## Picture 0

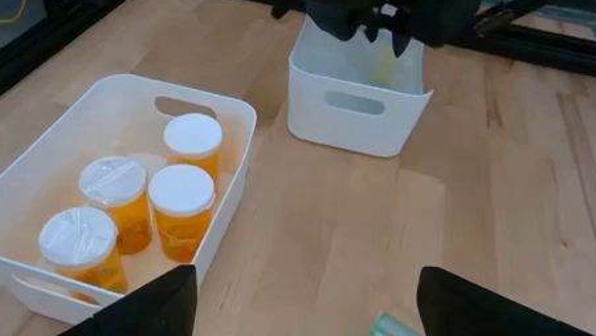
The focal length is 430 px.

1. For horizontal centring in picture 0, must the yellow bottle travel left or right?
right
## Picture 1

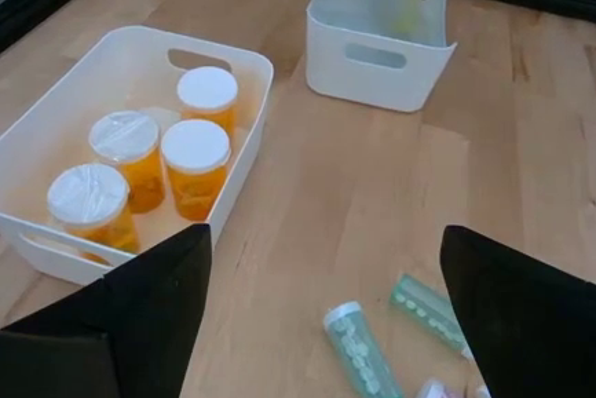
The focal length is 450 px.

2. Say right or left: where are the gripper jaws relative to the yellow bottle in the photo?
right
